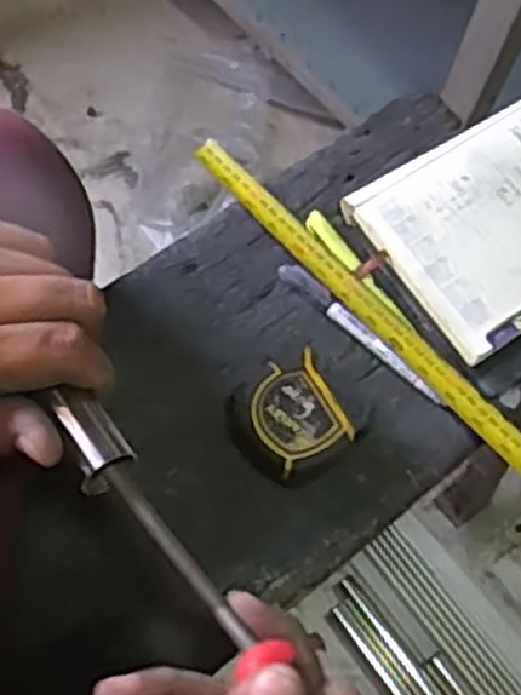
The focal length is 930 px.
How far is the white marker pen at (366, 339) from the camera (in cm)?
64.5
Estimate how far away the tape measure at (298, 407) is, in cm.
59.6
